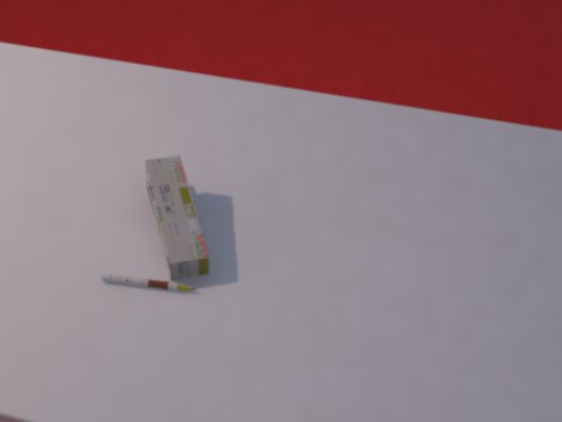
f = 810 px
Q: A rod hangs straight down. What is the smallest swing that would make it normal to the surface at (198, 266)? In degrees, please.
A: 81
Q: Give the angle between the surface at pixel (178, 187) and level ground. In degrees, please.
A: 9
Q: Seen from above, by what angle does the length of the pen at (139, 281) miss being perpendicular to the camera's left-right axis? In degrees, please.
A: 81
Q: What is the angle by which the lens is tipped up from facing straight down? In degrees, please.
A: 54
